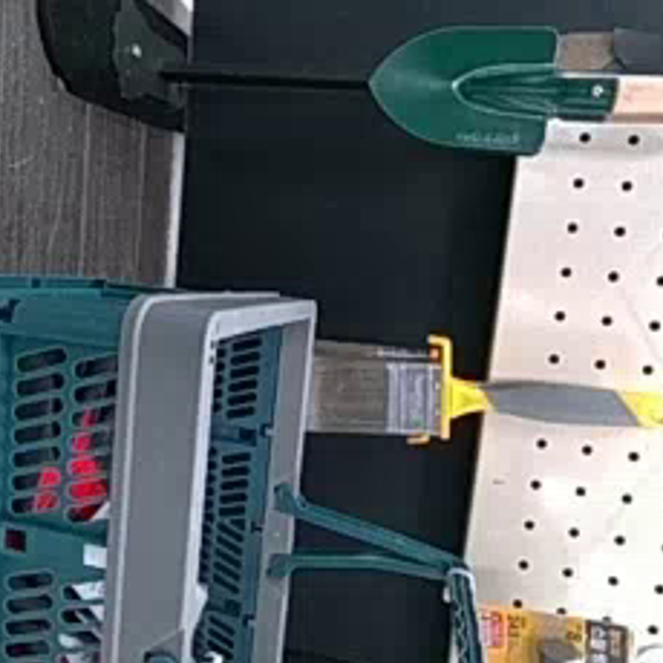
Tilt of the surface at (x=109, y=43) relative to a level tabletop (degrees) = 8
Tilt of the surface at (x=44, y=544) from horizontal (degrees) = 90
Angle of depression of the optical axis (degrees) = 8
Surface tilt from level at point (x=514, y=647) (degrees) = 84
